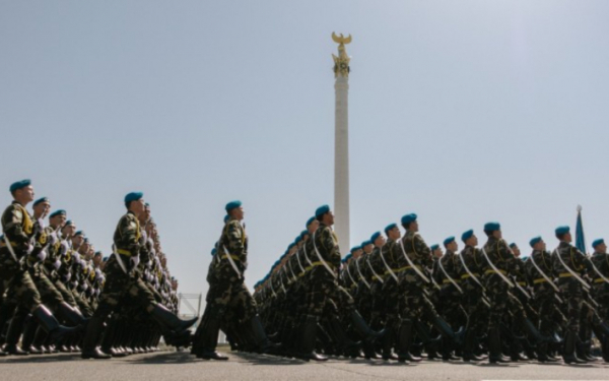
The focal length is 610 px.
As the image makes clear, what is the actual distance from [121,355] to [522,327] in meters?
6.56

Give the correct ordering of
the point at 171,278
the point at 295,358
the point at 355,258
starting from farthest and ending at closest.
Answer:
the point at 171,278
the point at 355,258
the point at 295,358

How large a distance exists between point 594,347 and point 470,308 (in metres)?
8.25

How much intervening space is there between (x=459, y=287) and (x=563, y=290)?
1718 millimetres

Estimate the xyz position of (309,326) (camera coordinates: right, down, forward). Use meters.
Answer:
(0.06, 1.70, 7.62)

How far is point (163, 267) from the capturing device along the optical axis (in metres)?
14.4

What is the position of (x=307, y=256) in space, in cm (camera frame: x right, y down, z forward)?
(3, 90, 832)

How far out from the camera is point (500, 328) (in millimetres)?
9797

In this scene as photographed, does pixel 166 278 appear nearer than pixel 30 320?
No

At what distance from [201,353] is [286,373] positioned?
2086 mm

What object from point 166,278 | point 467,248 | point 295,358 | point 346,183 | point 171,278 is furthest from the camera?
point 346,183

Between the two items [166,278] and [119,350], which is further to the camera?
[166,278]

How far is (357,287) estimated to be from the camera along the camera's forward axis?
11250 millimetres

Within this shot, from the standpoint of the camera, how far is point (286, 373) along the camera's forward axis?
5230 millimetres

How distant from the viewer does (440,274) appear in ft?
36.3

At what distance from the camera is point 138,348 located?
1103 cm

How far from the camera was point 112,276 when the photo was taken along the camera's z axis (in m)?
6.79

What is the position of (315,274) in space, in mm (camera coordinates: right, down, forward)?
(139, 1097, 7922)

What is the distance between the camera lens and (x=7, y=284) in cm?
659

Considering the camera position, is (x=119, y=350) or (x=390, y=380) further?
(x=119, y=350)

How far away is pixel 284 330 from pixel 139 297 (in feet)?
11.3

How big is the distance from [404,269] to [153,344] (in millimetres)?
8087

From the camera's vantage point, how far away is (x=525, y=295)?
444 inches
